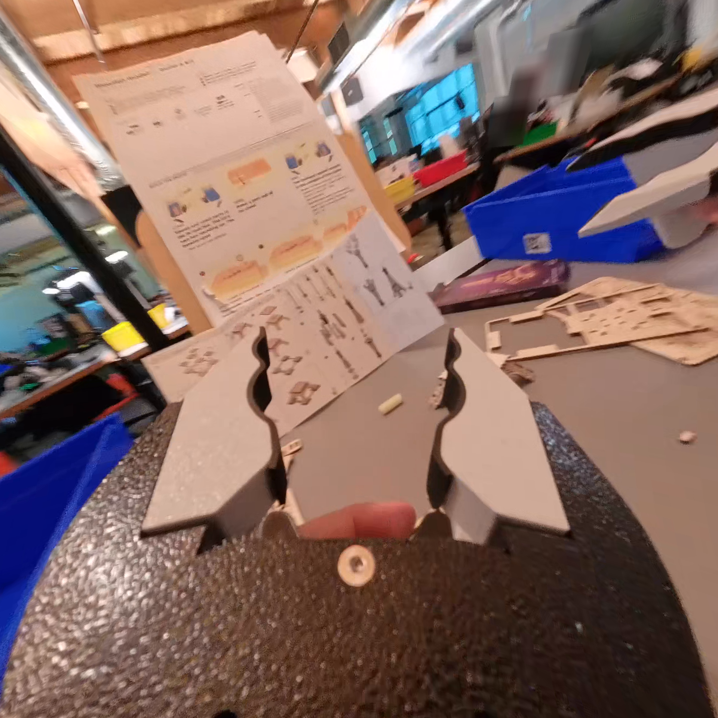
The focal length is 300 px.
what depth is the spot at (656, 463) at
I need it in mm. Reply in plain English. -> In this image, the depth of the spot at (656, 463) is roughly 181 millimetres.
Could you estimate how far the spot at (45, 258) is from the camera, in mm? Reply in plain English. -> In this image, the depth of the spot at (45, 258) is roughly 4821 millimetres.
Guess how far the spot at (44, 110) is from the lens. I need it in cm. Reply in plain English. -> The camera is separated from the spot at (44, 110) by 309.1 centimetres.
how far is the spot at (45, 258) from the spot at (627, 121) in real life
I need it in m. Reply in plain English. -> The spot at (45, 258) lies at a distance from the spot at (627, 121) of about 7.934 metres.
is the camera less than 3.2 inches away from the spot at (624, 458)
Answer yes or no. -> no
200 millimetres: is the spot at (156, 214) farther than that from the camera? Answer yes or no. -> yes
